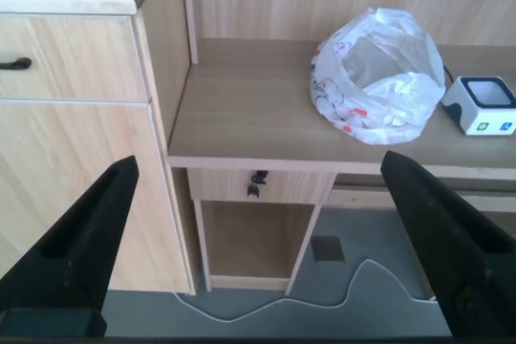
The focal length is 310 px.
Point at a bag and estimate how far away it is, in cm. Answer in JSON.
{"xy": [378, 62], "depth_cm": 65.2}
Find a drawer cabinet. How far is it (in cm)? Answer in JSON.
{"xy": [38, 143], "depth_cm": 51.0}
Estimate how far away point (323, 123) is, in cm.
57.4
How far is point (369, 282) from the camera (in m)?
1.019
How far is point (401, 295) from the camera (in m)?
0.993
